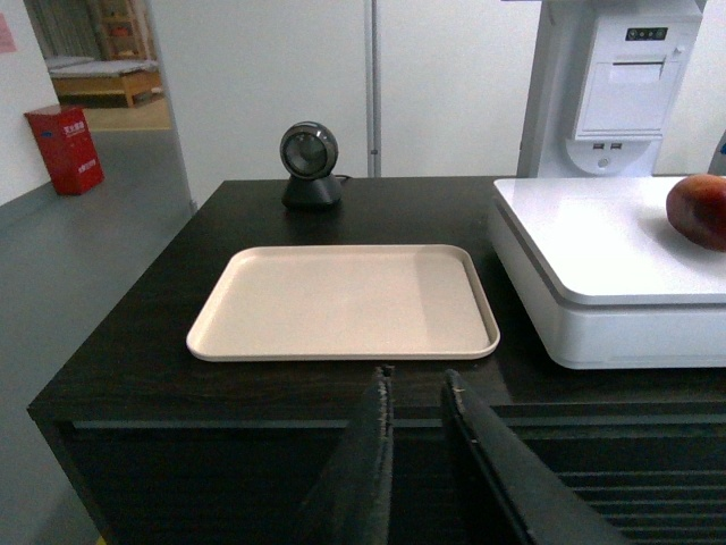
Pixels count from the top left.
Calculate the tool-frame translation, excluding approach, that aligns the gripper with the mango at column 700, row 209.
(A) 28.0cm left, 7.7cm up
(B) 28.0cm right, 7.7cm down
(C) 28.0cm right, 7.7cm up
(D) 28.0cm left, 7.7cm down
B
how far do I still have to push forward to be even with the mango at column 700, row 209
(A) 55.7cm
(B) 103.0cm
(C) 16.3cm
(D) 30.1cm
D
